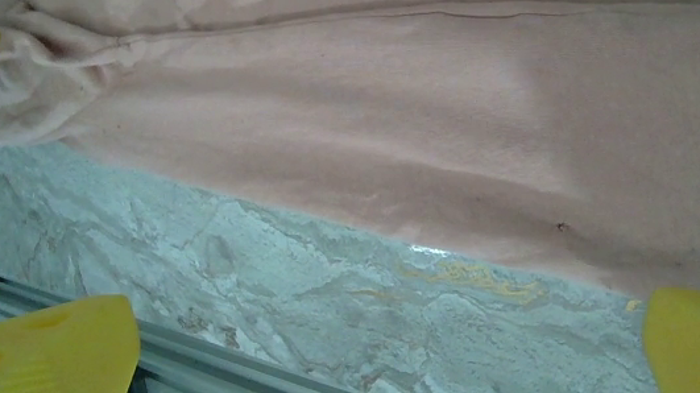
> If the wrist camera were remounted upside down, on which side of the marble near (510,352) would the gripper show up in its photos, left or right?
right
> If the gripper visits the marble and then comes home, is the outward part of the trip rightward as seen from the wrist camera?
yes
